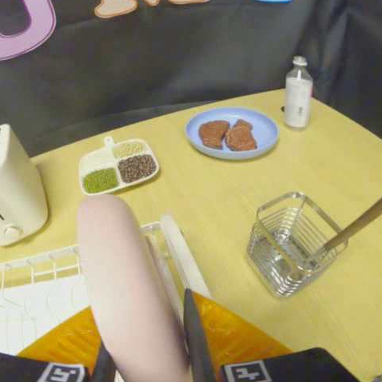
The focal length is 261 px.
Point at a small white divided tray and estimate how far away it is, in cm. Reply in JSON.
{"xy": [118, 166], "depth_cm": 53.6}
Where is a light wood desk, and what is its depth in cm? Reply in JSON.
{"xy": [359, 300], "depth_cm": 24.6}
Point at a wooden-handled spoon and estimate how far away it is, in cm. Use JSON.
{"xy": [359, 221], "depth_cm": 20.6}
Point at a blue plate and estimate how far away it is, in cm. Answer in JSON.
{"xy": [225, 153], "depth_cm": 49.8}
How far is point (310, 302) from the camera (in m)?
0.271
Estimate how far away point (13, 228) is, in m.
0.391
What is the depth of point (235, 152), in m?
0.492
